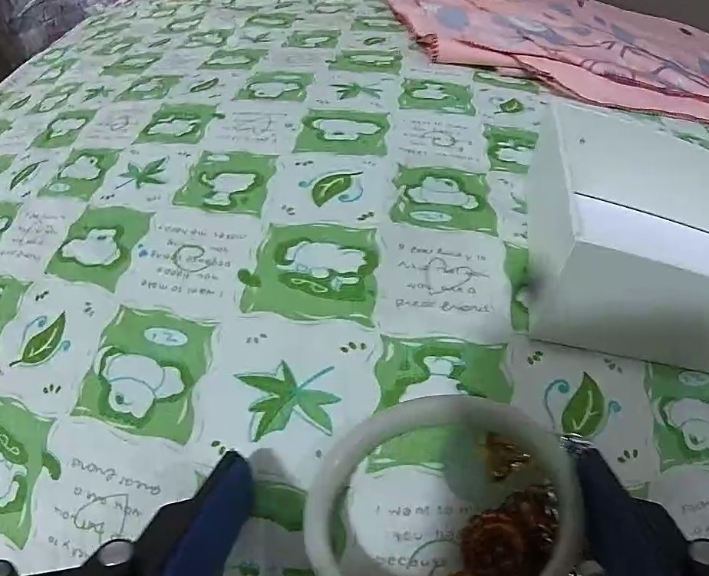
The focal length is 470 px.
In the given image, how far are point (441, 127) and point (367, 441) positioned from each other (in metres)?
0.173

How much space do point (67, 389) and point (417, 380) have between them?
115 millimetres

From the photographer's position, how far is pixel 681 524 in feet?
0.339

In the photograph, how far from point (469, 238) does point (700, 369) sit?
0.103 metres

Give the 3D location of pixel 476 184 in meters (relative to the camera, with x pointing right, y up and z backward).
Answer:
(0.054, 0.047, -0.204)

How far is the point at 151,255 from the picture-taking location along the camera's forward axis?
0.172 m

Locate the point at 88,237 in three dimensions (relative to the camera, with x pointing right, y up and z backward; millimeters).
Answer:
(-115, 24, -180)

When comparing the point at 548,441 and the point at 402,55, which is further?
the point at 402,55

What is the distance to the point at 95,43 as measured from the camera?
0.366 m

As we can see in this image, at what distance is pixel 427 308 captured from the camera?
6.16 inches

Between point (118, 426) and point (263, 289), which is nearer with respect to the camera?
point (118, 426)

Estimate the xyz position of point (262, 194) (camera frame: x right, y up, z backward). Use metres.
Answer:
(-0.039, 0.040, -0.195)

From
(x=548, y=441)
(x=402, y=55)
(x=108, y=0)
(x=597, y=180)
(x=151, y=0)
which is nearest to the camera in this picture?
(x=548, y=441)

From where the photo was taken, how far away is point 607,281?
0.399 ft

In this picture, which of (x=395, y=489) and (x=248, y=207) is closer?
(x=395, y=489)

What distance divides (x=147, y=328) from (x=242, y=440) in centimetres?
5.4

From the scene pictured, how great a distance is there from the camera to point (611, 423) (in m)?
0.128

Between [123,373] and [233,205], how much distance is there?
0.276 ft

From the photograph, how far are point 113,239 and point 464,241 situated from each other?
14.3 centimetres

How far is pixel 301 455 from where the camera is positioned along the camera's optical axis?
0.402 feet

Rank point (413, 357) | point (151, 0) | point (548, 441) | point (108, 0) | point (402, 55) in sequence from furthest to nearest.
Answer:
1. point (108, 0)
2. point (151, 0)
3. point (402, 55)
4. point (413, 357)
5. point (548, 441)

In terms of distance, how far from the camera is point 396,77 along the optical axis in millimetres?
273

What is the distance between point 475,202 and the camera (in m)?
0.195
